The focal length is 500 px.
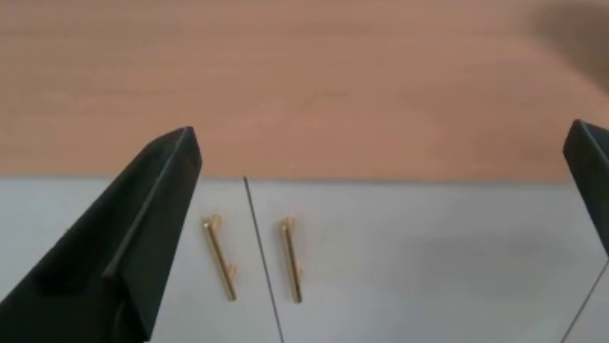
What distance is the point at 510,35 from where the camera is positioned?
61.7 cm

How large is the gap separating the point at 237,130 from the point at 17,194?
25.1 cm

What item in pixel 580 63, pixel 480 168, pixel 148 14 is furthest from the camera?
pixel 148 14

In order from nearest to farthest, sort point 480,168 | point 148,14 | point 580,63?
point 480,168, point 580,63, point 148,14

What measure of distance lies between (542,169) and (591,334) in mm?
391

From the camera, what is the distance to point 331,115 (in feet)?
1.703

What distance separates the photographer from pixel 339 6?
0.702m

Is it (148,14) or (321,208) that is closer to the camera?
(321,208)

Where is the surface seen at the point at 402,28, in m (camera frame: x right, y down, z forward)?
(0.129, -0.190, 0.646)

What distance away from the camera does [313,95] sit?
0.547m

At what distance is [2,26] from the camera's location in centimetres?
72.1

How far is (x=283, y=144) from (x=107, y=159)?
17.0 centimetres

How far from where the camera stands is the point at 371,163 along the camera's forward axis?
18.21 inches

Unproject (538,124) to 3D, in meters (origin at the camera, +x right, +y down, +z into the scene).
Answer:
(0.237, -0.048, 0.485)

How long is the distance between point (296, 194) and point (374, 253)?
133 millimetres

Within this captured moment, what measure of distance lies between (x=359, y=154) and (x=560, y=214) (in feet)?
0.726

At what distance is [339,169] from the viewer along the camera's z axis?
18.20 inches

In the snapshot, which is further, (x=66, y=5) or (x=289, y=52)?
(x=66, y=5)

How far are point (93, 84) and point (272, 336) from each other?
43.6cm

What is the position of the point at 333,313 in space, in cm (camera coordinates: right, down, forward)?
(4.1, 19.7, 69.1)

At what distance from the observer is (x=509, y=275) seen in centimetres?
58.5

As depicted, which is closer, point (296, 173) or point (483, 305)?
point (296, 173)

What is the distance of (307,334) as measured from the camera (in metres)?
0.754
